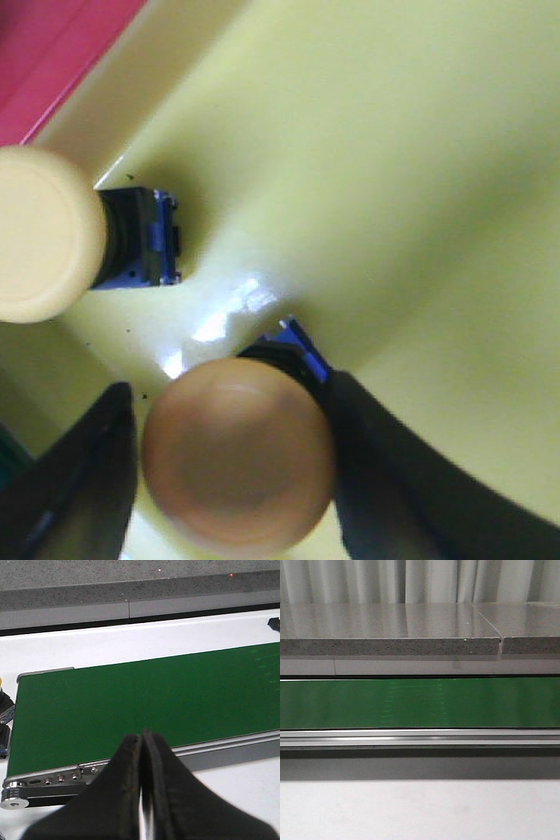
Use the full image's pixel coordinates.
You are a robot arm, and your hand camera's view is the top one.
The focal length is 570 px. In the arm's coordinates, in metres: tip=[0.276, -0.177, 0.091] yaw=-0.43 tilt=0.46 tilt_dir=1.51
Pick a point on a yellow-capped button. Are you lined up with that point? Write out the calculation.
Yellow-capped button: at (238, 456)
Spot straight below the gripper: (237, 424)
Error right in the picture ≈ 0.003 m
Error up in the picture ≈ -0.003 m
Picture right, in the arm's axes = (cos(yaw), sin(yaw)) = (cos(-0.43), sin(-0.43)) = (0.909, -0.417)
Picture up, in the arm's axes = (-sin(yaw), cos(yaw)) = (0.417, 0.909)
Move = error right · picture right + error up · picture up = 0.003 · (0.909, -0.417) + (-0.003) · (0.417, 0.909) = (0.001, -0.004) m
Target = tip + move = (0.276, -0.177) + (0.001, -0.004) = (0.277, -0.181) m
Distance to move = √(0.001² + (-0.004)²) = 0.004 m
Lined up (within 0.02 m)? 0.004 < 0.02, so yes
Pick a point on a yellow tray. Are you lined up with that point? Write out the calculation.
Yellow tray: at (413, 175)
Spot straight below the gripper: (237, 424)
Error right in the picture ≈ 0.046 m
Error up in the picture ≈ 0.064 m
Picture right, in the arm's axes = (cos(yaw), sin(yaw)) = (cos(-0.43), sin(-0.43)) = (0.909, -0.417)
Picture up, in the arm's axes = (-sin(yaw), cos(yaw)) = (0.417, 0.909)
Move = error right · picture right + error up · picture up = 0.046 · (0.909, -0.417) + 0.064 · (0.417, 0.909) = (0.069, 0.039) m
Target = tip + move = (0.276, -0.177) + (0.069, 0.039) = (0.345, -0.138) m
Distance to move = √(0.069² + 0.039²) = 0.079 m
Lined up (within 0.02 m)? 0.079 ≥ 0.02, so no
